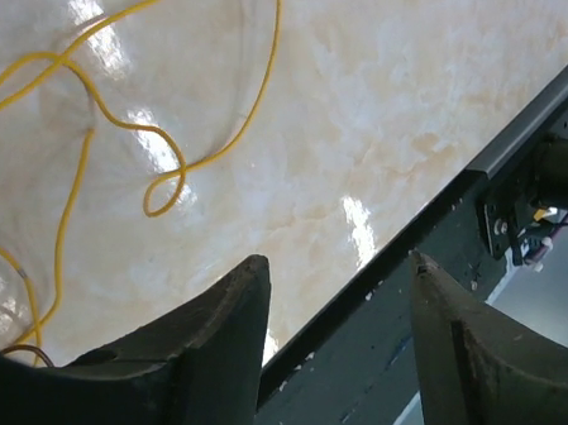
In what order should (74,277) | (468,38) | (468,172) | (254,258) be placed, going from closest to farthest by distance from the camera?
1. (254,258)
2. (74,277)
3. (468,38)
4. (468,172)

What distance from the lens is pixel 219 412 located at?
0.300ft

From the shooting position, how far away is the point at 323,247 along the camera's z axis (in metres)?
0.278

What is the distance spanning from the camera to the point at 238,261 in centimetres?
24.2

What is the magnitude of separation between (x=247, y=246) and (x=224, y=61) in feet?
0.283

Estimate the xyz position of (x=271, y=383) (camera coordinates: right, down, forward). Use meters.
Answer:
(-0.006, 0.095, 0.276)

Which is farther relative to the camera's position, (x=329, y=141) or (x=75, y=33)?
(x=329, y=141)

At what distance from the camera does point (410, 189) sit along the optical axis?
0.320 m

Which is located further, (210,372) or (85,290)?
(85,290)

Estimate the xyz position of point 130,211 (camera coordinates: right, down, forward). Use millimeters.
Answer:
(-60, 0, 201)

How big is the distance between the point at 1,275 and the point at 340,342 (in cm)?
19.2

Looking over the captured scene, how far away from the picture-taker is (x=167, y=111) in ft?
0.658

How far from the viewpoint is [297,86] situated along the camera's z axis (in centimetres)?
23.9

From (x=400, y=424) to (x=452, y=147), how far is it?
0.212 meters

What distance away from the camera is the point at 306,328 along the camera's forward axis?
28.8 cm

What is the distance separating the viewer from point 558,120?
1.391 feet

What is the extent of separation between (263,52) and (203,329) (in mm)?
161

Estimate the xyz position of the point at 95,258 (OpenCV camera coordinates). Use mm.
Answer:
(-71, 18, 197)

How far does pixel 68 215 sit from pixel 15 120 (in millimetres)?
37

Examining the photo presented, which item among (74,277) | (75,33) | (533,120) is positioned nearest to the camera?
(75,33)

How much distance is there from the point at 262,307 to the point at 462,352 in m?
0.065

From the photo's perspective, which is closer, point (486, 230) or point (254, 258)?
point (254, 258)

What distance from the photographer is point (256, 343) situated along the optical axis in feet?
0.413
